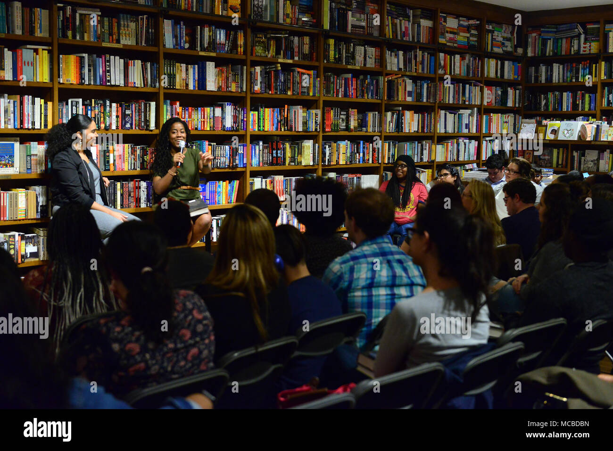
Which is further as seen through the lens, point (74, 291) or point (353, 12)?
point (353, 12)

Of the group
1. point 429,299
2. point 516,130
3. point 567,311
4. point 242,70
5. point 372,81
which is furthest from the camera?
point 516,130

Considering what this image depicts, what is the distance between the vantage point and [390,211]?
2838 millimetres

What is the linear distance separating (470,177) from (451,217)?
19.3ft

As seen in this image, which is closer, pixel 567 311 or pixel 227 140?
pixel 567 311

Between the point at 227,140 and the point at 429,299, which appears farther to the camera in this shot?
the point at 227,140

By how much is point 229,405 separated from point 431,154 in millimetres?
6466

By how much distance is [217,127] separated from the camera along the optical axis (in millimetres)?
6086

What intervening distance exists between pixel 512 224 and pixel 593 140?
468 cm

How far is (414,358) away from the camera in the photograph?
2.01 m

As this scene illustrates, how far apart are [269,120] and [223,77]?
0.69 m

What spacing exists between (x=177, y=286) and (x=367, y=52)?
5.23 m

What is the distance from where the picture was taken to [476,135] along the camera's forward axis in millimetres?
8742

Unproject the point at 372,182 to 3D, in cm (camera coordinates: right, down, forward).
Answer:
(79, -52, 744)

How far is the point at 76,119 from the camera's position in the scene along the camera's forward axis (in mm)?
4914

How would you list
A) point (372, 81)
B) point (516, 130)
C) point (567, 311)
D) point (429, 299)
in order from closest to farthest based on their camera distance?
point (429, 299), point (567, 311), point (372, 81), point (516, 130)

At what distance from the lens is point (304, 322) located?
2377 mm

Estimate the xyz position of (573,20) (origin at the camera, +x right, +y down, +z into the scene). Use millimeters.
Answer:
(3656, -2806, 8531)

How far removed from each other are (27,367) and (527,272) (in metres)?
2.73

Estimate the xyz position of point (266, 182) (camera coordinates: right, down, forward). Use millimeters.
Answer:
(-418, -455, 6531)

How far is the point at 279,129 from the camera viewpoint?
655cm

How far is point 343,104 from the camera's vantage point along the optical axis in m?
7.39

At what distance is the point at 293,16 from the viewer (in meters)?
6.45
